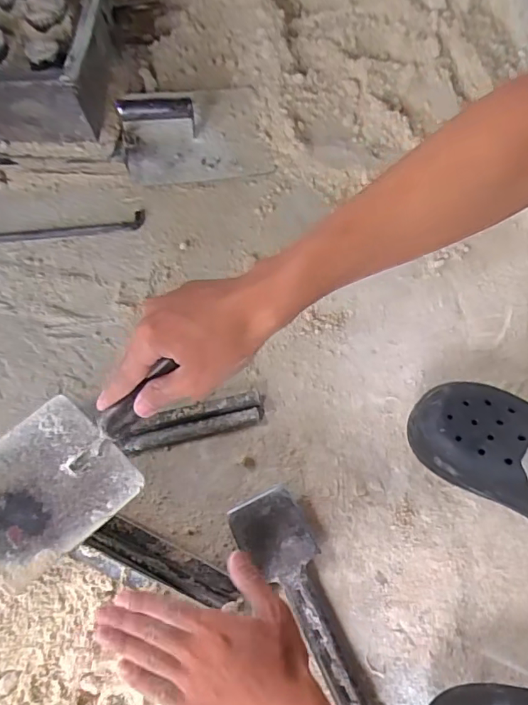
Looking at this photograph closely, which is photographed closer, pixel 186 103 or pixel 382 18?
pixel 186 103

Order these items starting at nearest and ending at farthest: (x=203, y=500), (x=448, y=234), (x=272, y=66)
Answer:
1. (x=448, y=234)
2. (x=203, y=500)
3. (x=272, y=66)

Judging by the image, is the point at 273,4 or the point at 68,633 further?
the point at 273,4

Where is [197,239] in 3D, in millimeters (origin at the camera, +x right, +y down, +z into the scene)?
(-88, -148, 733)

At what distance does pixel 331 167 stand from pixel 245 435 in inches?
16.21

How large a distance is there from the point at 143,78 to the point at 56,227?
265 millimetres

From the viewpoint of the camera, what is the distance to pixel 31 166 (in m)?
0.777

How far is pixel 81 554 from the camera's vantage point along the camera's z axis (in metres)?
0.419

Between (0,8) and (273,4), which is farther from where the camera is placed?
(273,4)

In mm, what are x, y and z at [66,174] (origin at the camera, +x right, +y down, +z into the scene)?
(-273, -240, 775)

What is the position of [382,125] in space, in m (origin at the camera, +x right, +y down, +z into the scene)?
(0.182, -0.331, 0.795)

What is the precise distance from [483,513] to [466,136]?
388 mm

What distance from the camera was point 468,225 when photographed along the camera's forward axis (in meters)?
0.353

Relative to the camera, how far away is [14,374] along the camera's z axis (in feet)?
2.159

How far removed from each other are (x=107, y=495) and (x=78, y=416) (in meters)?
0.073

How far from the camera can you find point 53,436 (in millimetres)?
442

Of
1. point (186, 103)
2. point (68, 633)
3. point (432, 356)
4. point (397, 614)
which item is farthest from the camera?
point (186, 103)

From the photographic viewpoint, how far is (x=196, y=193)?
0.759 m

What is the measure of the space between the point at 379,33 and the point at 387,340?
512mm

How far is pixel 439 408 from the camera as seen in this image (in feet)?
1.670

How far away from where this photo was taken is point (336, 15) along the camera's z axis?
2.802 ft

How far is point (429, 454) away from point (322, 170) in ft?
1.458

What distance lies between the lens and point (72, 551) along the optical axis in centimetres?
41.8
